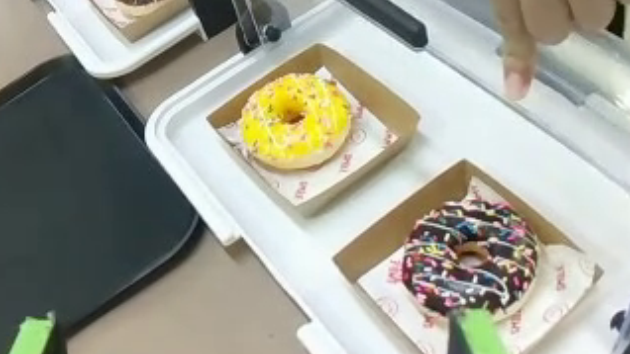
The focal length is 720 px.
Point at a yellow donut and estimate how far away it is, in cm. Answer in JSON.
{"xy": [296, 123], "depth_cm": 60.3}
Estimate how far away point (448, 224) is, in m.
0.469
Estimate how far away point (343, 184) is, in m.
0.550
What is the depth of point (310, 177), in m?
0.580
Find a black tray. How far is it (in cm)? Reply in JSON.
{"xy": [40, 208], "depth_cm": 65.8}
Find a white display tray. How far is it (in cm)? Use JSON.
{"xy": [468, 123], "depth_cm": 57.2}
